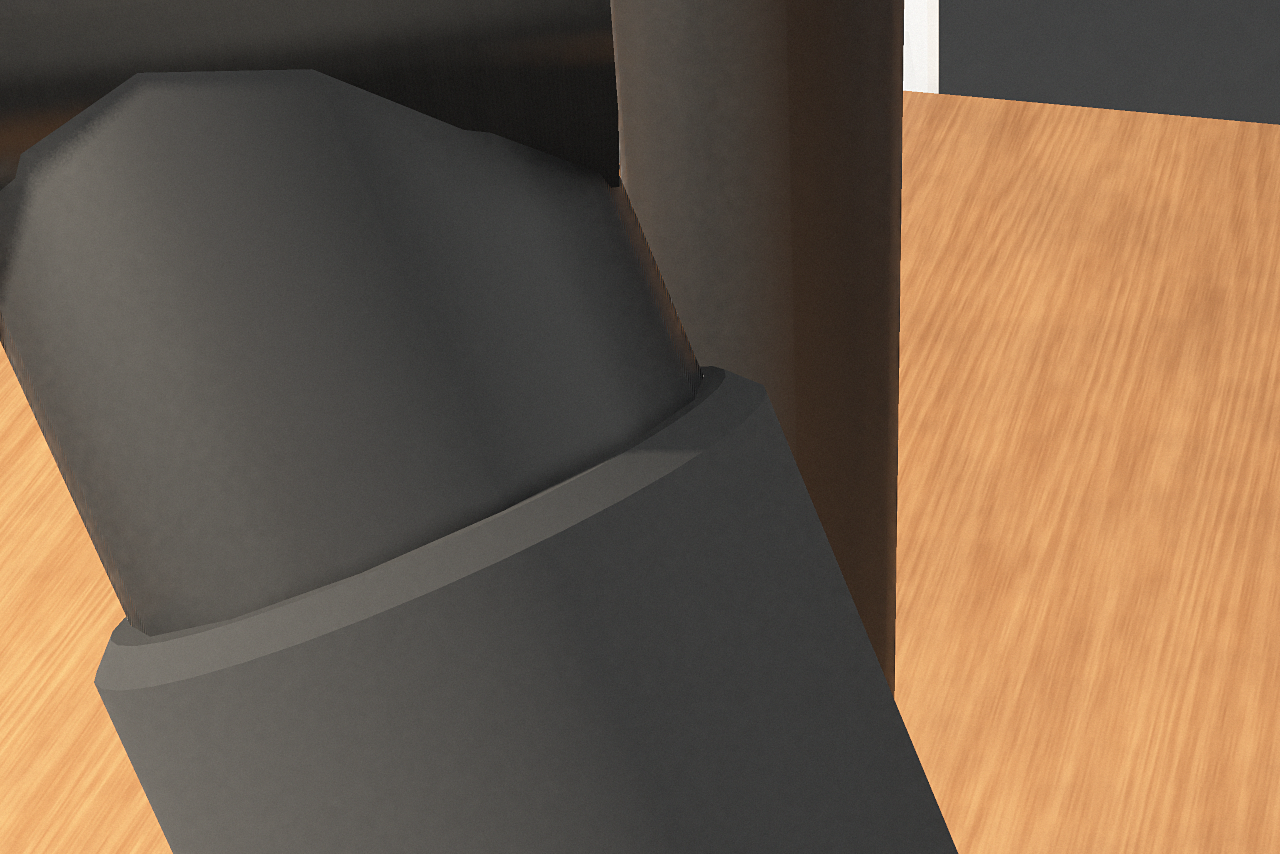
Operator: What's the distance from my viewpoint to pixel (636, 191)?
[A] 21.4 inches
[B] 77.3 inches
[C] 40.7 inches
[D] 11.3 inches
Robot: A
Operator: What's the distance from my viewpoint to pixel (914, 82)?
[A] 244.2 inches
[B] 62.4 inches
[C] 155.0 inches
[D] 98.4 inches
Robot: B
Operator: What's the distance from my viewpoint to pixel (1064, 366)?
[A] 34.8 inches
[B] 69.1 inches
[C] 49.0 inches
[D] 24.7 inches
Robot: C
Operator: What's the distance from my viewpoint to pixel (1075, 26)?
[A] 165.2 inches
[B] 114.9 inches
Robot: B
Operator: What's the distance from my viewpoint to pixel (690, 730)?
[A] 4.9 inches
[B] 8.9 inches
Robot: B
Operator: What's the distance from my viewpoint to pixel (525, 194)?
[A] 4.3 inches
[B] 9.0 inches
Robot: B
